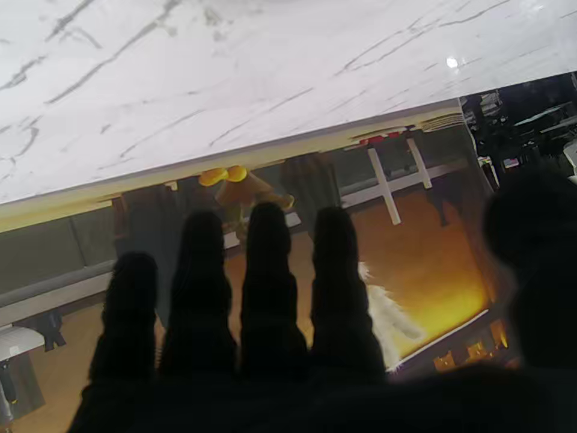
Between the spot at (x=550, y=63) and the spot at (x=566, y=121), which is at greater depth?
spot at (x=566, y=121)

depth of the spot at (x=255, y=79) relative to the spot at (x=18, y=46), how much more
(Unit: centimetres) Number only.
9.5

Does the spot at (x=369, y=233) appear deeper in the image than the spot at (x=40, y=21)?
yes

